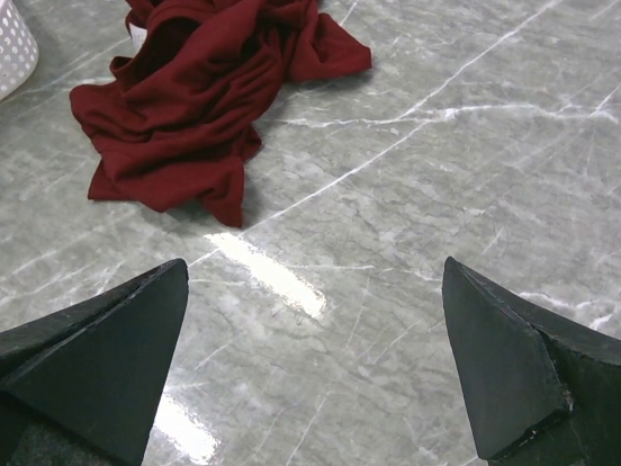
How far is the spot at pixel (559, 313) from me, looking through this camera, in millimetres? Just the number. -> 327
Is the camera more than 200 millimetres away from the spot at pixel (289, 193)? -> yep
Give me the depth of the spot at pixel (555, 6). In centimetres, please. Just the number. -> 44.6
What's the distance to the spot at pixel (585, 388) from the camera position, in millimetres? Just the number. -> 65
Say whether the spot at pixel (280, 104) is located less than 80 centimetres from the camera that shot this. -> yep
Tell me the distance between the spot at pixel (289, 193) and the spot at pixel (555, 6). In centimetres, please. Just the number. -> 34.9
